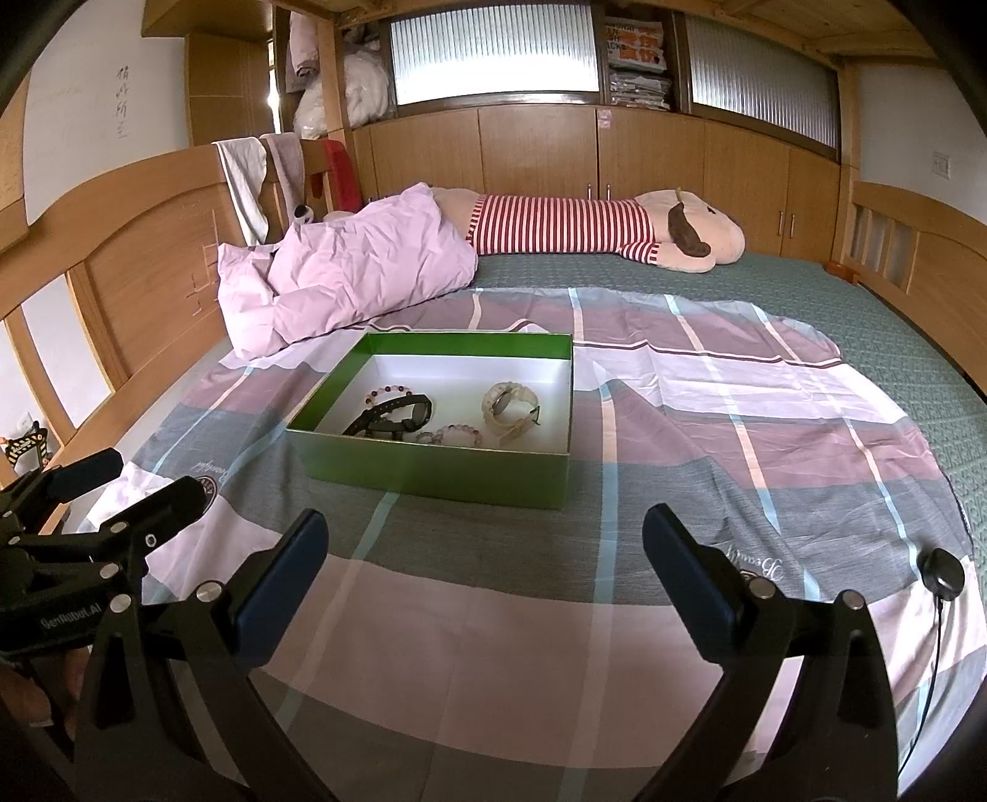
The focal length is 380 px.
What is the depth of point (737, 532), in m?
0.273
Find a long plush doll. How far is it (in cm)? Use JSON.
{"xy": [670, 229], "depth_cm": 85.5}
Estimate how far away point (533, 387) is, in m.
0.464
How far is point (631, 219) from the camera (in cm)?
90.6
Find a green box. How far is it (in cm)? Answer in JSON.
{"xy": [485, 474], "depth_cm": 31.3}
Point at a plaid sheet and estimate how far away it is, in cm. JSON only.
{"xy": [461, 649], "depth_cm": 23.0}
